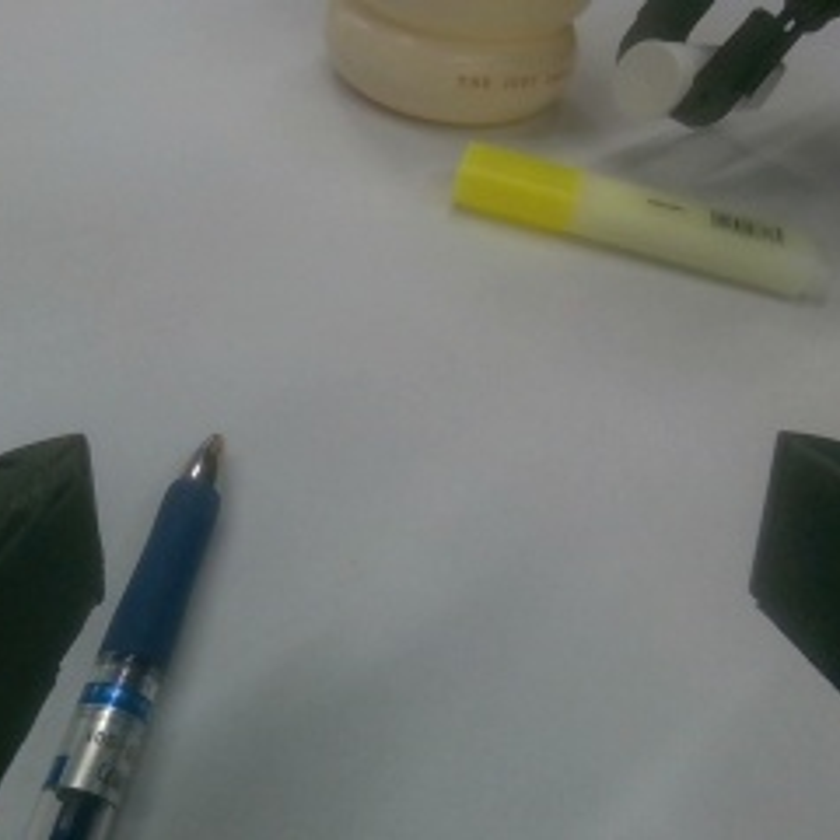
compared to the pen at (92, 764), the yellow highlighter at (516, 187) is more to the right in this shot.
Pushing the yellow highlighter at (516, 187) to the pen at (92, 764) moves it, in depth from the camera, closer
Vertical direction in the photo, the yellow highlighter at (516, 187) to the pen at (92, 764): down.
